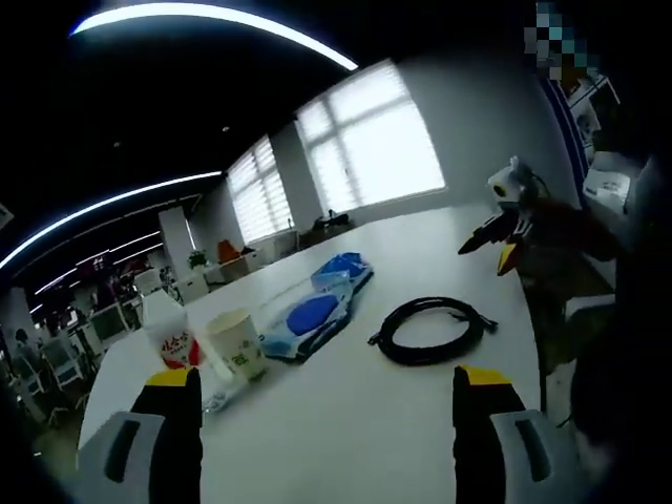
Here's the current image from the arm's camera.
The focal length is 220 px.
### How far from the camera would you say the spot at pixel column 324, row 352 is? (Unit: inches) Number only.
11.3

### Relative to the spot at pixel column 441, row 250, how far back does the spot at pixel column 162, row 196 sit? (Unit: inches) Number only.
139.7

### Distance from camera: which is greater, the spot at pixel column 354, row 141 or the spot at pixel column 424, row 169?
spot at pixel column 354, row 141

### Depth estimate for the spot at pixel column 420, row 361, please. (Unit: inches) Number only.
8.2

### 6 inches — is the spot at pixel column 442, row 341 closer than that to the camera? Yes or no?
no

### How far is the spot at pixel column 162, row 196 away from the spot at pixel column 441, row 250? (Unit: inches) Number only.
235.0

